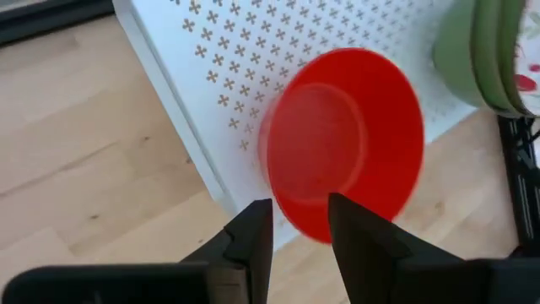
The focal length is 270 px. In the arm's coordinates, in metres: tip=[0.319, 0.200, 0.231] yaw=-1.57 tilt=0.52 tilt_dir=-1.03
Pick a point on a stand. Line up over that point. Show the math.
Stand: at (190, 80)
Spot straight below the gripper: (230, 171)
Error right in the picture ≈ -0.025 m
Error up in the picture ≈ 0.060 m
Picture right, in the arm's axes = (cos(yaw), sin(yaw)) = (cos(-1.57), sin(-1.57)) = (0.001, -1.000)
Picture up, in the arm's axes = (-sin(yaw), cos(yaw)) = (1.000, 0.001)
Move = error right · picture right + error up · picture up = -0.025 · (0.001, -1.000) + 0.060 · (1.000, 0.001) = (0.060, 0.025) m
Goal = tip + move = (0.319, 0.200) + (0.060, 0.025) = (0.379, 0.225) m
Distance to move = √(0.060² + 0.025²) = 0.065 m
Lined up before moving (within 0.02 m)? 0.065 ≥ 0.02, so no
